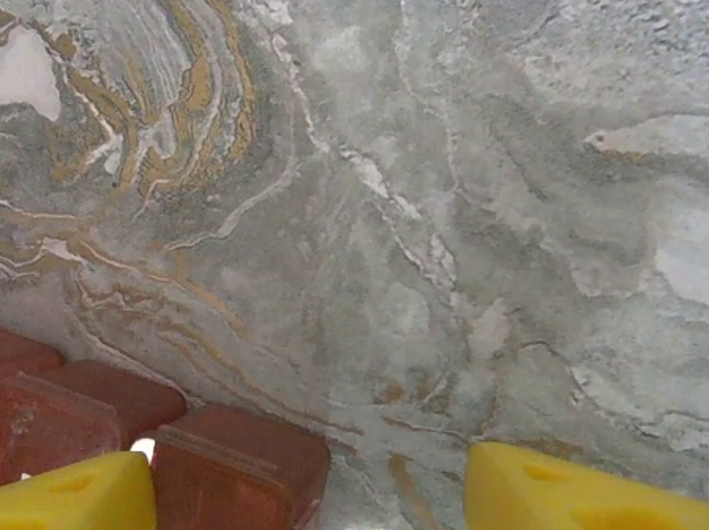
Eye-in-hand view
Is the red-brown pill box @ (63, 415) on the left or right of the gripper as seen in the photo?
left
